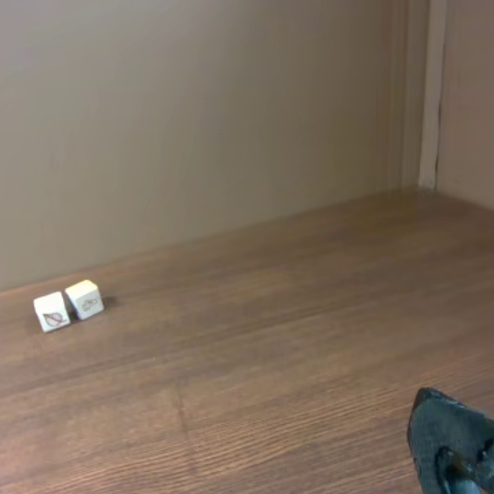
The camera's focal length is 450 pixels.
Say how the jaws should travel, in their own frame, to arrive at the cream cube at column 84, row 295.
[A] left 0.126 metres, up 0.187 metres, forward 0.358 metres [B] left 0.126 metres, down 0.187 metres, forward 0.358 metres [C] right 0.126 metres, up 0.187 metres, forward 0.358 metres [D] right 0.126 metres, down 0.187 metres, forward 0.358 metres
B
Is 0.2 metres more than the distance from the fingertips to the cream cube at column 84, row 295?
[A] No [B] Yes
A
